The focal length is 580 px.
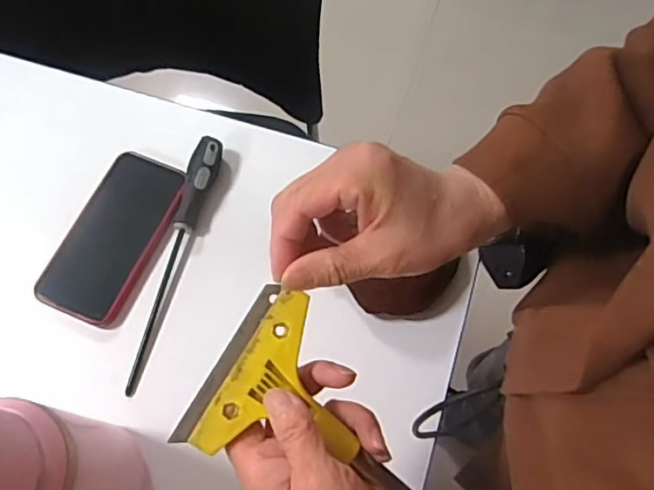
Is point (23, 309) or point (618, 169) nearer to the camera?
point (618, 169)

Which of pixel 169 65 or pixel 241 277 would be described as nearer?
pixel 241 277

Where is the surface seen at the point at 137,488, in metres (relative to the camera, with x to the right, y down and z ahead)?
(-0.143, 0.184, 0.439)

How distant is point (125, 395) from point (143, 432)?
35 millimetres

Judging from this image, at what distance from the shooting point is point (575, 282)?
0.34 m

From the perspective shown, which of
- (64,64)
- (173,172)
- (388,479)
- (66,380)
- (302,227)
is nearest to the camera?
(302,227)

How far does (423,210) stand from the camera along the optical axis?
288 mm

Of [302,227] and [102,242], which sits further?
[102,242]

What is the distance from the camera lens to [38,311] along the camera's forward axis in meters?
0.53

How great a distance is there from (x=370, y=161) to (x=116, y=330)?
322 mm

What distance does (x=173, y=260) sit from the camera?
52.0 cm

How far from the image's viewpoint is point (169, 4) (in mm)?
750

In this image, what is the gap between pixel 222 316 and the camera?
0.52m

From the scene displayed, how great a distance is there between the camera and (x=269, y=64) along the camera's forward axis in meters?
0.81

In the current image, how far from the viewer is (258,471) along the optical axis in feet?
0.97

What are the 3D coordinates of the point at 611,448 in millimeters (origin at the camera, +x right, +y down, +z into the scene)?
(107, 77, 218)

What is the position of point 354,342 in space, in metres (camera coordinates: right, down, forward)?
(0.024, 0.084, 0.501)

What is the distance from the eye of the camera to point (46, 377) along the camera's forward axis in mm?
494

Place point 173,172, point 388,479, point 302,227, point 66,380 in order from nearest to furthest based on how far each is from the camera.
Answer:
1. point 302,227
2. point 388,479
3. point 66,380
4. point 173,172

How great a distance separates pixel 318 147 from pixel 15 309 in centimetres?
31.9

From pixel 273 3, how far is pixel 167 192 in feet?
1.07

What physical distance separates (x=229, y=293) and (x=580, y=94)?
1.095 ft
